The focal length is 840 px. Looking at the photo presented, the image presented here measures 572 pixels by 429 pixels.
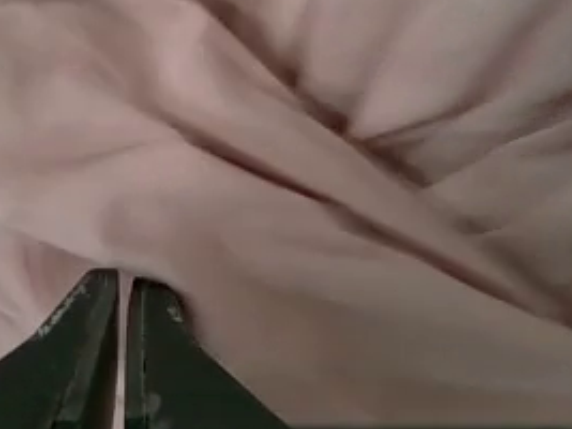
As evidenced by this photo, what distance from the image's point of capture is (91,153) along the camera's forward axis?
162mm

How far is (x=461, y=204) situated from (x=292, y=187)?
0.03 meters

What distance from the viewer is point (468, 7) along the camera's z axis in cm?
13.8

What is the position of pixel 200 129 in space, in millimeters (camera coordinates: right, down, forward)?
(-16, -16, 156)

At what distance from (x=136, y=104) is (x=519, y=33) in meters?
0.07

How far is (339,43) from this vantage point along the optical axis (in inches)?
5.97

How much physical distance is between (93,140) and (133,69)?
1.6 centimetres

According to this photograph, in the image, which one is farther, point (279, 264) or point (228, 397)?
point (279, 264)

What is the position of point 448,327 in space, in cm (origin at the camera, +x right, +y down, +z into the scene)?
(2.6, 1.9, 14.5)

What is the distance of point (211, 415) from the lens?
0.08 metres

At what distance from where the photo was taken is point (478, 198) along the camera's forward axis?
0.473 ft

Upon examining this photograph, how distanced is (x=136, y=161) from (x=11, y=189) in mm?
29

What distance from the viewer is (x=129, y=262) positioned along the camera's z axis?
0.15 meters

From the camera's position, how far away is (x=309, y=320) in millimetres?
154

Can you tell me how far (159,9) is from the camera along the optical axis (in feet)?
0.51

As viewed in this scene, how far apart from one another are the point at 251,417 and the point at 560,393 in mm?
76

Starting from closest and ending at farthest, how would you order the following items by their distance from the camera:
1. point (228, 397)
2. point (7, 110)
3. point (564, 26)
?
point (228, 397)
point (564, 26)
point (7, 110)

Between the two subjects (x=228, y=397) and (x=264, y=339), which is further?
(x=264, y=339)

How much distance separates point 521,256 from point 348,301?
2.9 cm

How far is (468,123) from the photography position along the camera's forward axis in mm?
145

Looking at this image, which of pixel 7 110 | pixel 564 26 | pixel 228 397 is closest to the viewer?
pixel 228 397

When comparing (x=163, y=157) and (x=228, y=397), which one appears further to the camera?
(x=163, y=157)

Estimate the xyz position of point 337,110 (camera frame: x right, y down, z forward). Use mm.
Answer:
(9, -19, 156)
